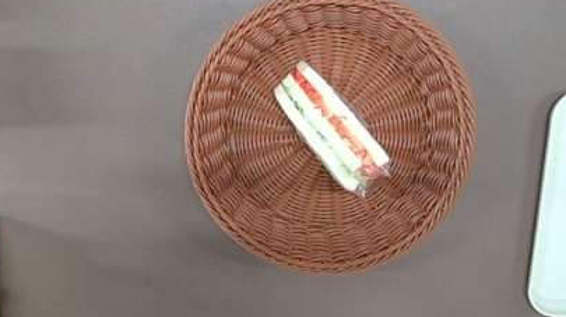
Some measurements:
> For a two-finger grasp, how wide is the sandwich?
5.2 cm.
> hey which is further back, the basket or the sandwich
The basket.
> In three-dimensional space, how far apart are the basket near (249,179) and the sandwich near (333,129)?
13.9 cm.
